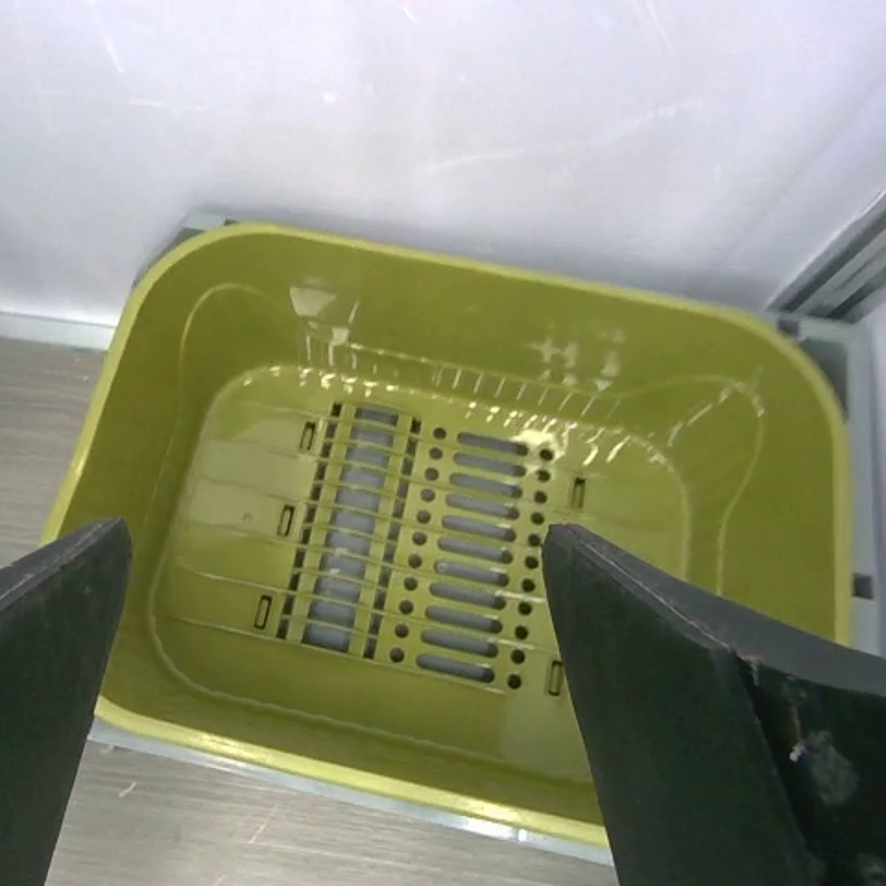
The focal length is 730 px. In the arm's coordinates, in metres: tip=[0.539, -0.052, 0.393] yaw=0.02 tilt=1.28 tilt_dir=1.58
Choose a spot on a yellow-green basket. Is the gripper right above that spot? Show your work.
Yellow-green basket: at (447, 556)
Where the gripper would land: (334, 690)
Offset right in the image ≈ 0.080 m
Offset up in the image ≈ 0.090 m
Image right, in the arm's axes = (cos(yaw), sin(yaw)) = (cos(0.02), sin(0.02)) = (1.000, 0.020)
Image up, in the arm's axes = (-sin(yaw), cos(yaw)) = (-0.020, 1.000)
Move = offset right * image right + offset up * image up = 0.080 * (1.000, 0.020) + 0.090 * (-0.020, 1.000) = (0.078, 0.092) m
Target = tip + move = (0.539, -0.052) + (0.078, 0.092) = (0.617, 0.040) m
Distance to move = sqrt(0.078^2 + 0.092^2) = 0.121 m
Lined up (within 0.02 m)? 0.121 >= 0.02, so no
